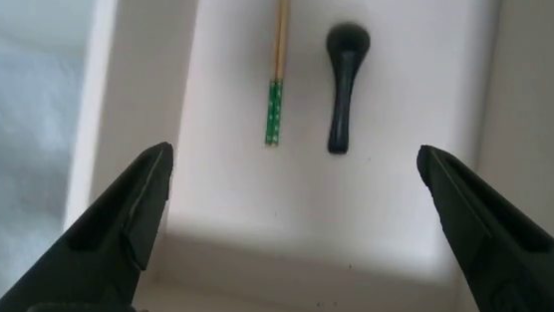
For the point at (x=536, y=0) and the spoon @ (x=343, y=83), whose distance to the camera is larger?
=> the spoon @ (x=343, y=83)
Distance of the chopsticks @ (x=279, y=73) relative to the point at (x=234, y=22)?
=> 0.08 m
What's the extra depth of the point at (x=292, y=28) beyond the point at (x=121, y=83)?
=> 0.12 m
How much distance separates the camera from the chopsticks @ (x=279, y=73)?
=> 0.37 m
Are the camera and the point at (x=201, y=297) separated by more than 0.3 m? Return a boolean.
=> true
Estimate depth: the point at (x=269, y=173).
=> 0.38 m
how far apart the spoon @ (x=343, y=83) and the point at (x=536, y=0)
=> 0.17 m
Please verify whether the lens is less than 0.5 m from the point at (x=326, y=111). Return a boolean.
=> true
